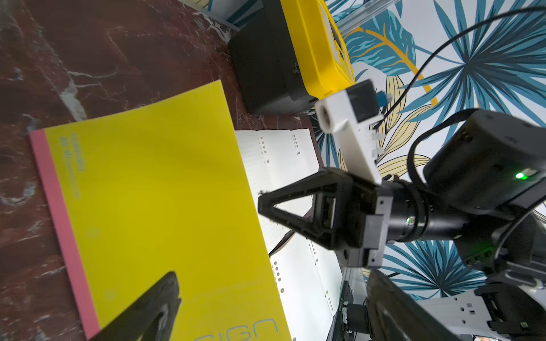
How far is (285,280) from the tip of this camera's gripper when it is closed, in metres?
0.310

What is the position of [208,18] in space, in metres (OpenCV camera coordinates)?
(-0.118, -0.260, 0.352)

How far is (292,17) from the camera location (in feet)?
0.955

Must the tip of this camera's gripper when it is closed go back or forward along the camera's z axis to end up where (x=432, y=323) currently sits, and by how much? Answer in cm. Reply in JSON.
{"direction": "back", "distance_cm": 3.3}

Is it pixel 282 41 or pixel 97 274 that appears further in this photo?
pixel 282 41

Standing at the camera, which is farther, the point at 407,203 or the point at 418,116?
the point at 418,116

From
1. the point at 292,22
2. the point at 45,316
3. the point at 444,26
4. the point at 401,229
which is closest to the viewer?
the point at 45,316

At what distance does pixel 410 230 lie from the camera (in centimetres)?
19.2

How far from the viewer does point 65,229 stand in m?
0.149

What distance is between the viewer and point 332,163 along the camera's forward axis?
2.567 feet

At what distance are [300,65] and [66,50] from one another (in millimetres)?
268

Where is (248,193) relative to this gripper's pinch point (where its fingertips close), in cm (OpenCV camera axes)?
(-2.1, -3.1, 7.3)

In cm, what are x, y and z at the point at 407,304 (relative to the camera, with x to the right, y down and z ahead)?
(5.0, 4.6, 7.0)

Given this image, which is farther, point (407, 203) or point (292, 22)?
point (292, 22)

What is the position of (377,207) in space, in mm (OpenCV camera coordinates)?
(85, 28, 155)

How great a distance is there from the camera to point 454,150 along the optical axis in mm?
164

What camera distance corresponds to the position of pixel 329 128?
0.610 ft

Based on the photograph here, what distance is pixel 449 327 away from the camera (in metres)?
0.371

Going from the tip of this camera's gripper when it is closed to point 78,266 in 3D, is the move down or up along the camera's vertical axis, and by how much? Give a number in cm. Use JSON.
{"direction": "down", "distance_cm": 2.1}

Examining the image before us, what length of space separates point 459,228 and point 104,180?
0.348 metres

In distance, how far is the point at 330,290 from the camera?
0.520 meters

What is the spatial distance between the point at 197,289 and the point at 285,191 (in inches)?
4.46

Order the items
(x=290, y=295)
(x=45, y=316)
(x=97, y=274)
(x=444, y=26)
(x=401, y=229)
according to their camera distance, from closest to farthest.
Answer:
(x=45, y=316)
(x=97, y=274)
(x=401, y=229)
(x=290, y=295)
(x=444, y=26)

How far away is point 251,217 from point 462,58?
74.4cm

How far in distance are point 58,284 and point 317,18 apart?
39.7 centimetres

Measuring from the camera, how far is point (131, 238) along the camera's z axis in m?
0.165
